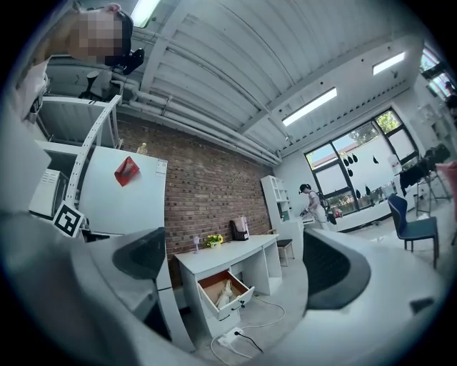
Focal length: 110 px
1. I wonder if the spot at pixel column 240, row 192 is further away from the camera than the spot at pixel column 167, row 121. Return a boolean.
true
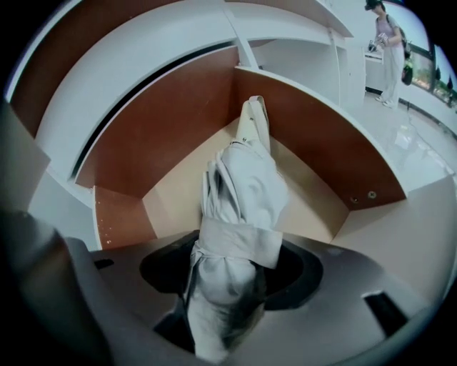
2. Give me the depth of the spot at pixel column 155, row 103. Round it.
around 0.1 m
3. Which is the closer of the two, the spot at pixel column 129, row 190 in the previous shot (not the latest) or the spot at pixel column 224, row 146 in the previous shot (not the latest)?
the spot at pixel column 129, row 190 in the previous shot (not the latest)
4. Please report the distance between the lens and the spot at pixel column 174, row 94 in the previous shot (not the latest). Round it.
around 1.5 m
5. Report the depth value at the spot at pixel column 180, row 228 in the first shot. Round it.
around 1.2 m
